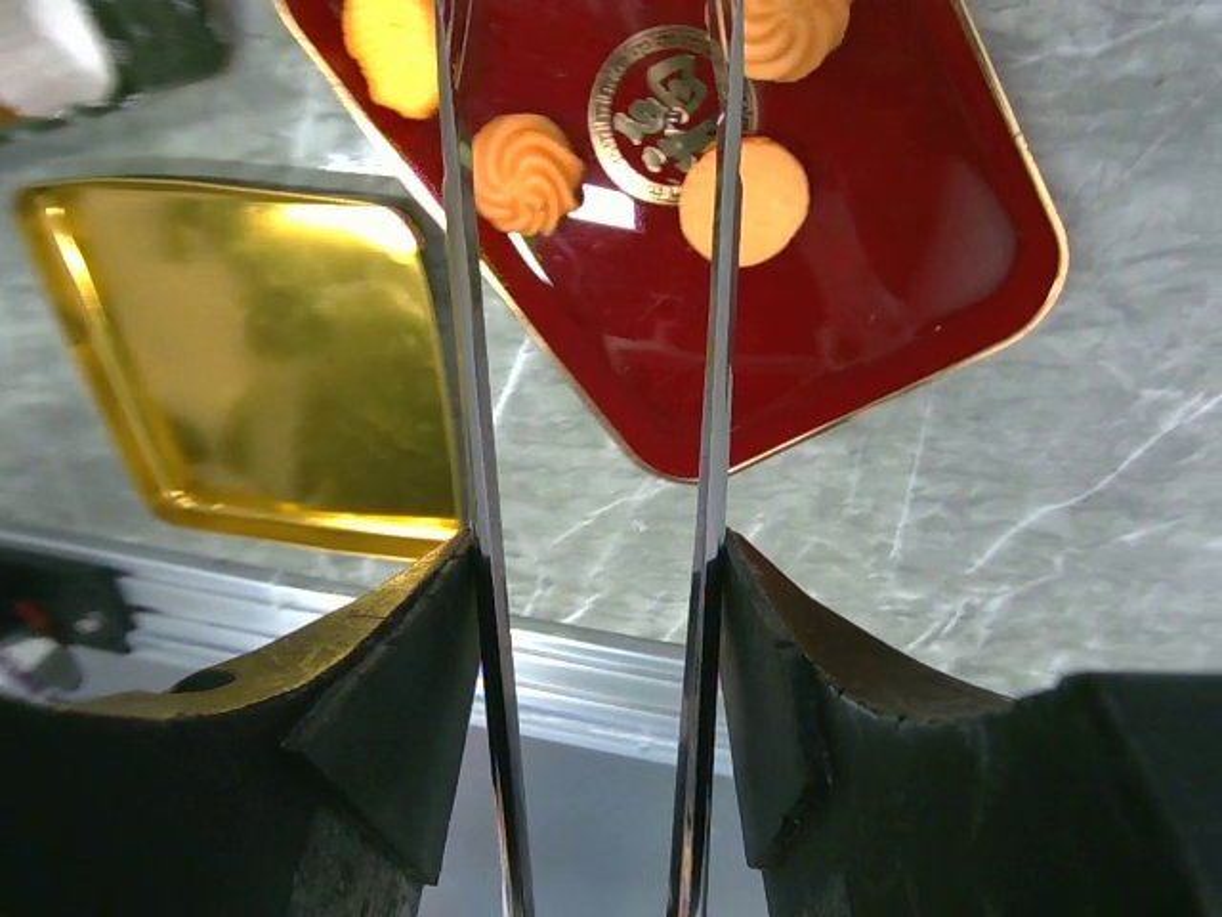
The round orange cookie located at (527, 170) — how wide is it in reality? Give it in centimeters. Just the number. 3.7
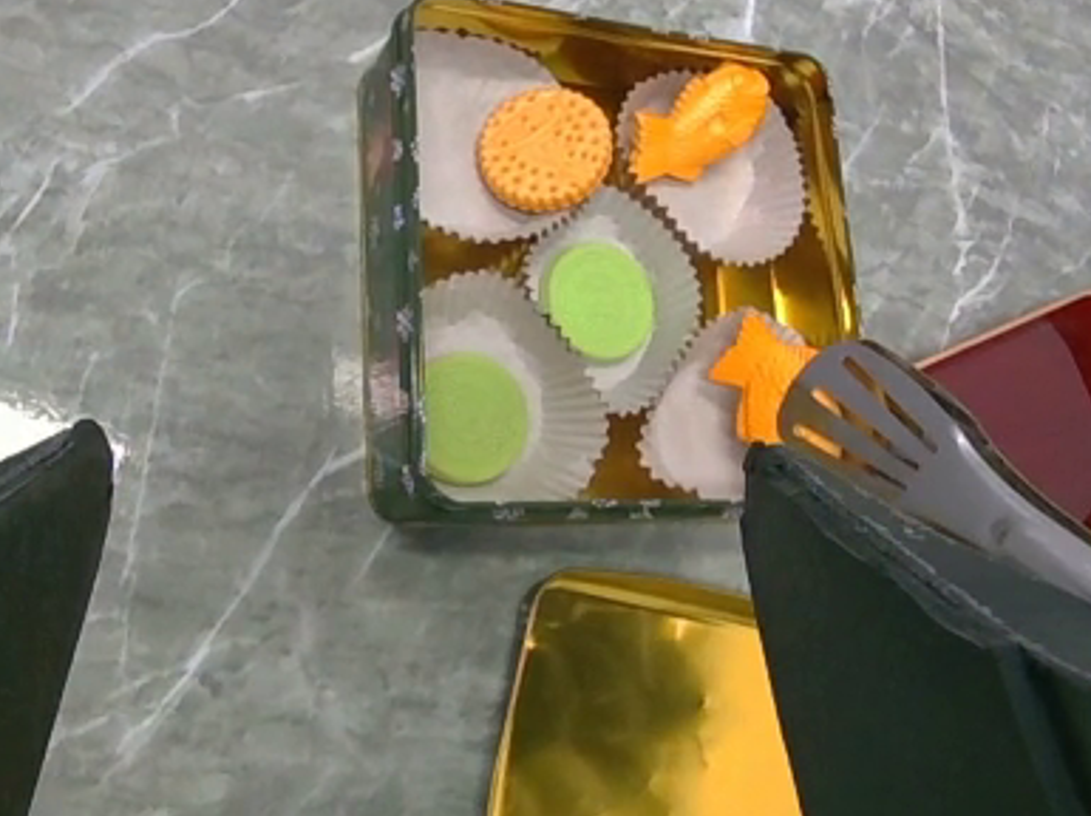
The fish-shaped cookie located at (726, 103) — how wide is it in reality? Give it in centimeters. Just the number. 2.9
